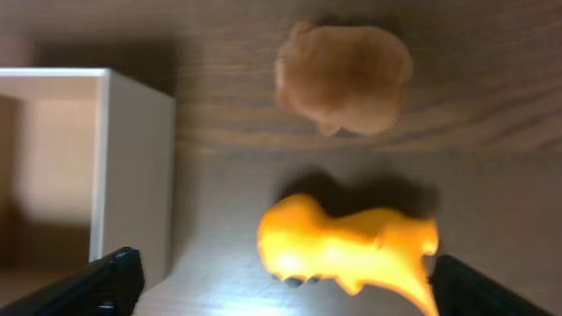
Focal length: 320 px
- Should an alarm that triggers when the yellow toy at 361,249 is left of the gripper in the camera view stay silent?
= yes
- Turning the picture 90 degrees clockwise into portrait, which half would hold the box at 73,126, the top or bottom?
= top
